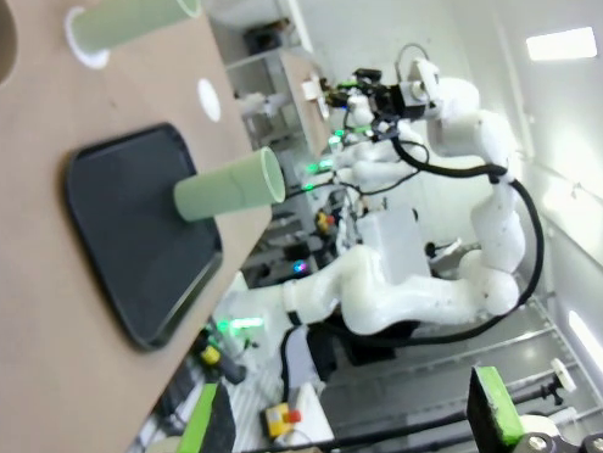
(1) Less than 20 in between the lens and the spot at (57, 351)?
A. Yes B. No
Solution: A. Yes
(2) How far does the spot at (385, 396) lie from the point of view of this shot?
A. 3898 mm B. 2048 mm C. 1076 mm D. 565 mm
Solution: A. 3898 mm
